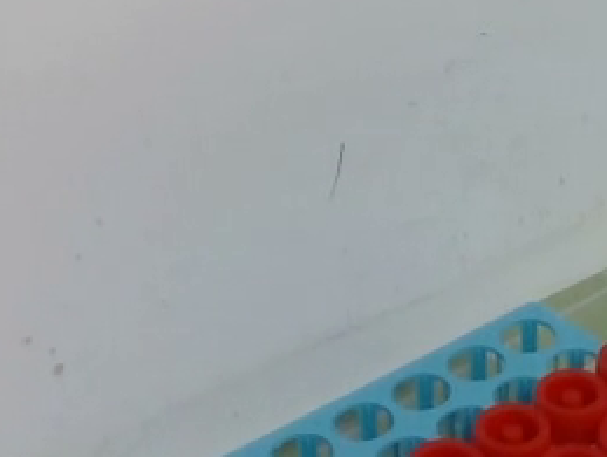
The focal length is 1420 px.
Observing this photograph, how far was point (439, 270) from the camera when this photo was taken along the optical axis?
0.688 metres

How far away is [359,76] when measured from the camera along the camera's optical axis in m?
0.613

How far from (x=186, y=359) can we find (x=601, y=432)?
0.668 feet

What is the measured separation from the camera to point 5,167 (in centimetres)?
54.2

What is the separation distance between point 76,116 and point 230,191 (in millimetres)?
80

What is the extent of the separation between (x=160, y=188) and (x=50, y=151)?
1.99 inches

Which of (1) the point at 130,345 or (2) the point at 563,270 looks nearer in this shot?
(1) the point at 130,345

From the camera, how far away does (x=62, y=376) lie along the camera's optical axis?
59.3 cm

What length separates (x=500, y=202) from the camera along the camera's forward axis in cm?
69.3

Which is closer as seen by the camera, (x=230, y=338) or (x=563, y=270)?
(x=230, y=338)

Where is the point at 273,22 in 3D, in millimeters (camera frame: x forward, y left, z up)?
(578, 12, 83)

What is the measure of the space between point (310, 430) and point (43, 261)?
5.08 inches

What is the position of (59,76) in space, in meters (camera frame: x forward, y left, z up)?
(0.538, 0.088, 0.055)

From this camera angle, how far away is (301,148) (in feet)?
2.007

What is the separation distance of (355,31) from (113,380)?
0.177m

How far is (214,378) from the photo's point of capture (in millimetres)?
638

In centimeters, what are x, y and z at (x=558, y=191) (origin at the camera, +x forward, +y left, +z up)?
(71.3, -12.9, 1.9)

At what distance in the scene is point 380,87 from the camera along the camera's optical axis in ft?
2.041

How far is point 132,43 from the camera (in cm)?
54.8

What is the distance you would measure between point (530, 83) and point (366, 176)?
0.097 meters
